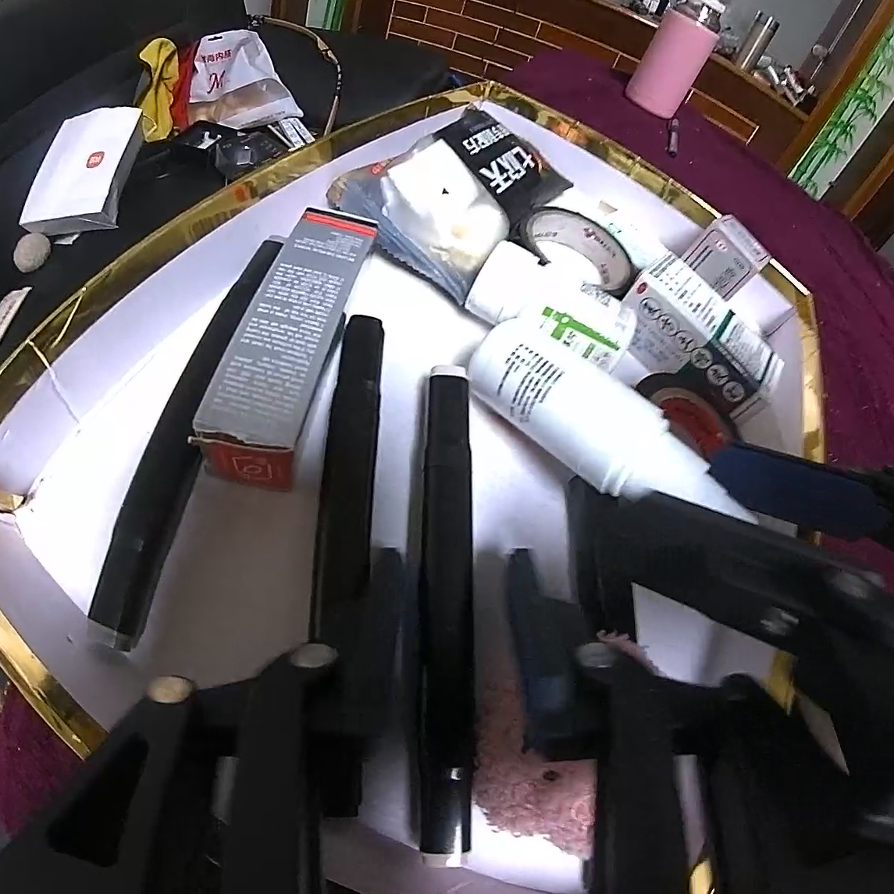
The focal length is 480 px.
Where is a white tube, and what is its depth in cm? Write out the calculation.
Pixel: (591, 422)
Edges: (582, 478), (641, 397)
Apparent span = √((641 - 582)² + (478 - 397)²) = 100 px
Actual span ≈ 3.0 cm
Distance = focal length × actual span / apparent span = 480 × 3.0 / 100 = 14.4 cm
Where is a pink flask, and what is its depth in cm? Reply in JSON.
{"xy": [656, 73], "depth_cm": 40.0}
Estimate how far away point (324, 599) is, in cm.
11.0
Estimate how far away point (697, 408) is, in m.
0.172
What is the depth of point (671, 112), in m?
0.440
